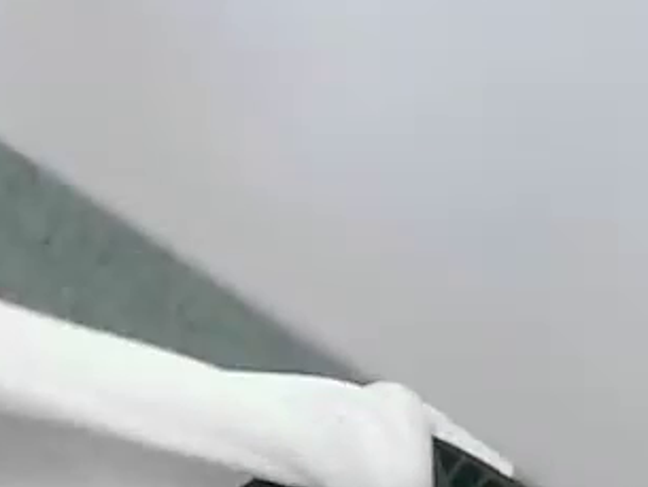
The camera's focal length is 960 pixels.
- Now find how far the spot at (561, 109) is from the spot at (217, 15). Use millimeters. Leave out the unit.
= 175
- Please tell me the depth of the spot at (217, 15) as seen from the camera. Use millimeters. Leave out the unit.
= 489
- Camera distance of the spot at (561, 109) (millimeters)? Leave out the unit.
= 448
- Give me the depth of the spot at (468, 373). Use millimeters. Leave out the unit.
= 565
